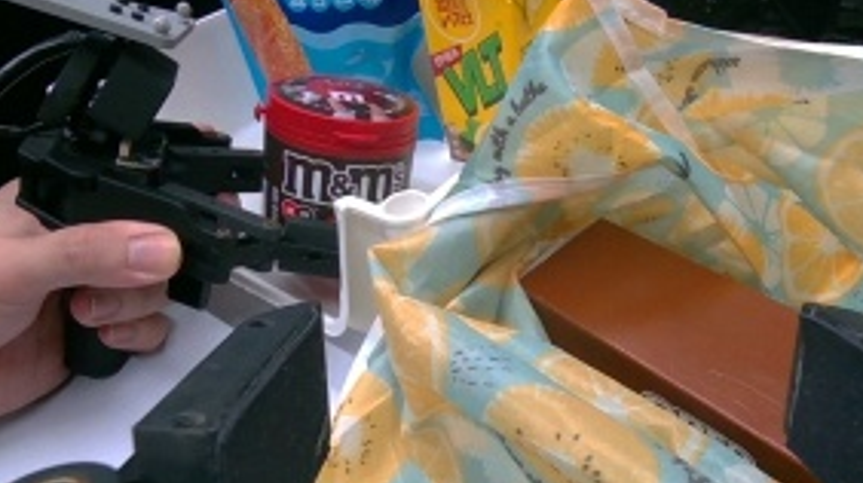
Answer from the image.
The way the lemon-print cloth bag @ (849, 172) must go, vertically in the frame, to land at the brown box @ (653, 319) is down.
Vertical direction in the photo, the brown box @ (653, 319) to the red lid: up.
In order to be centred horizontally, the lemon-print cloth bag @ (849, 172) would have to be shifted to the left.
